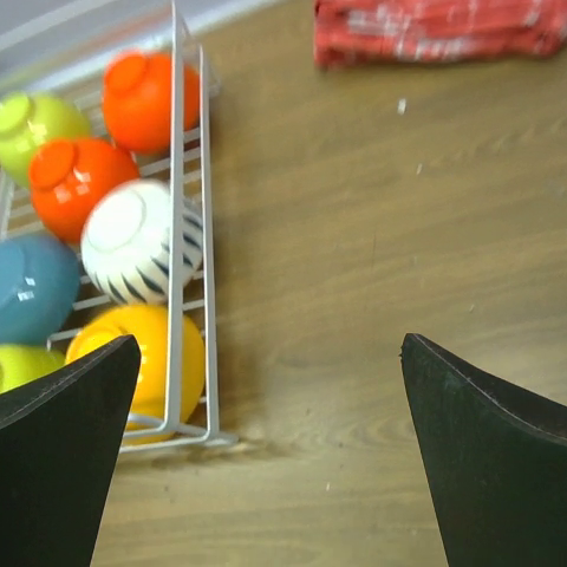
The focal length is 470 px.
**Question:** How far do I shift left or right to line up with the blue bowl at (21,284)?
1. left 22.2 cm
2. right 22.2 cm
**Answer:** 1

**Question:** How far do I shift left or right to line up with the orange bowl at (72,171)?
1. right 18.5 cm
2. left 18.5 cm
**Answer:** 2

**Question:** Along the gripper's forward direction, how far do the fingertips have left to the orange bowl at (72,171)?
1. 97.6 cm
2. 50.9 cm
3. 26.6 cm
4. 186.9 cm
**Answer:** 3

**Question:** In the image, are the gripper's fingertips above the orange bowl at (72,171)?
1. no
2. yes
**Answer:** 1

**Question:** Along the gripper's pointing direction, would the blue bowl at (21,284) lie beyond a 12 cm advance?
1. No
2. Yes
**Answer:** 2

